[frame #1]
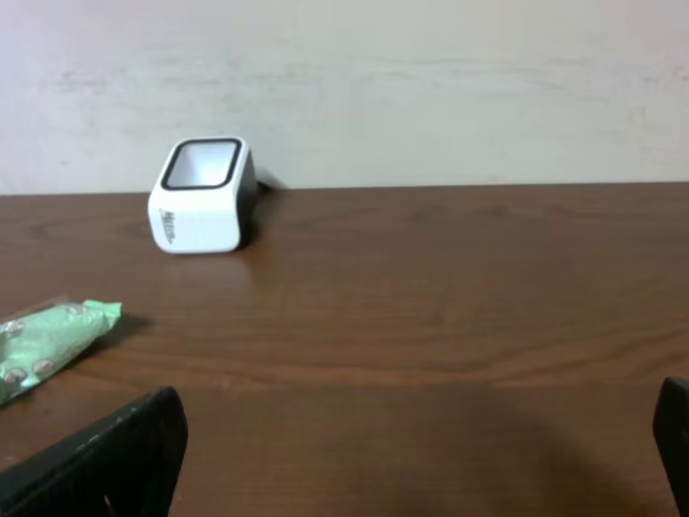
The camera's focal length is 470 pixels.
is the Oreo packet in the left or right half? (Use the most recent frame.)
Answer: left
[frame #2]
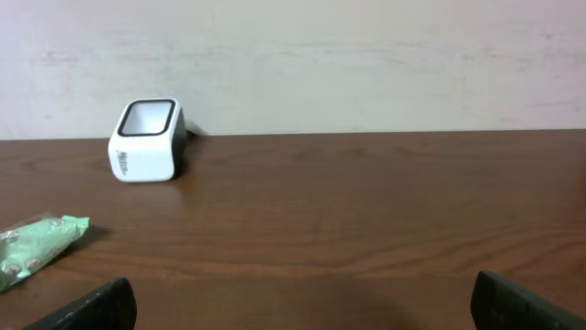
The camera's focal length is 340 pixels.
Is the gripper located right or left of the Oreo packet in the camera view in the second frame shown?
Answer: right
